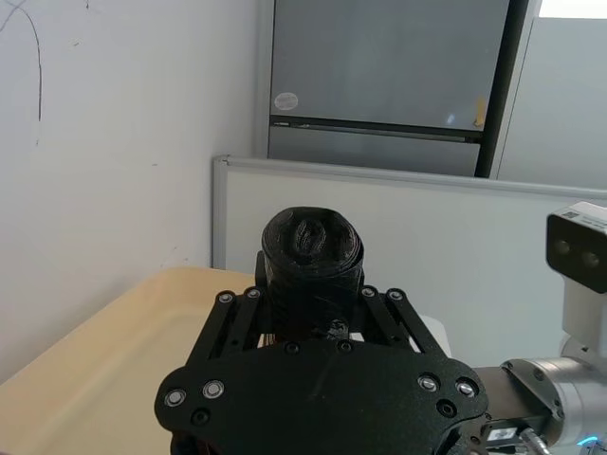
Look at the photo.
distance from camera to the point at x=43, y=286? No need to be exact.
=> 43 cm
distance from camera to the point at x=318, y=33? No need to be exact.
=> 111 cm
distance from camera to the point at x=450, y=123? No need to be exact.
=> 115 cm
